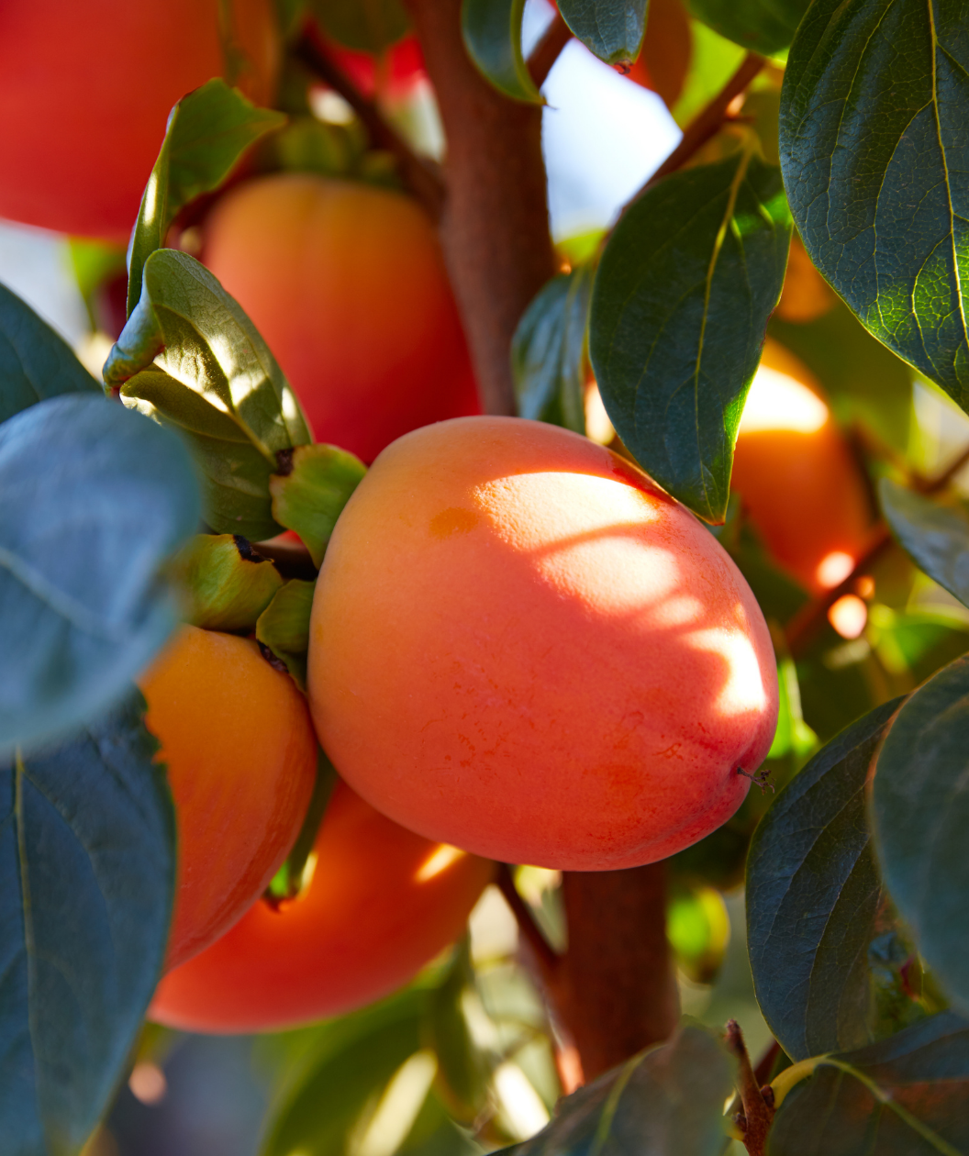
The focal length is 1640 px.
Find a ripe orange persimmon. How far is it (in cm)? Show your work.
Location: (538, 650)
Opposite edges: (347, 504), (736, 805)
Size in the image = √((736 - 347)² + (805 - 504)²) = 492 px
Physical size ≈ 7.3 cm
Depth = focal length · physical size / size in the image = 1640 · 7.3 / 492 = 24.3 cm
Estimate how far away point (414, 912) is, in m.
0.309
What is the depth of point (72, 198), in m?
0.355
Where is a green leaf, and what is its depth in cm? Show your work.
Location: (689, 320)
Opposite edges: (665, 487), (714, 164)
Size in the image = √((714 - 665)² + (487 - 164)²) = 327 px
Physical size ≈ 5.7 cm
Depth = focal length · physical size / size in the image = 1640 · 5.7 / 327 = 28.6 cm
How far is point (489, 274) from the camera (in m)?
0.347
